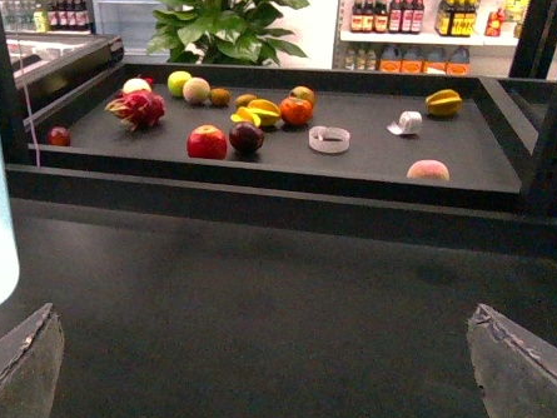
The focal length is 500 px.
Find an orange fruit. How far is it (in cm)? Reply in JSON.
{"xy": [296, 108], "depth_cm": 133.3}
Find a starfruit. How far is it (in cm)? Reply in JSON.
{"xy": [441, 100], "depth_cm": 137.0}
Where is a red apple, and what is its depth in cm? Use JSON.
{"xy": [207, 140], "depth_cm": 114.9}
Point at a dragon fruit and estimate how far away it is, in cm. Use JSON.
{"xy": [134, 108], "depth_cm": 131.1}
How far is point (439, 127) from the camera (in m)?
1.32
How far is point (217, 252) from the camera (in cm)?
86.3
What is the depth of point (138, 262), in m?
0.84
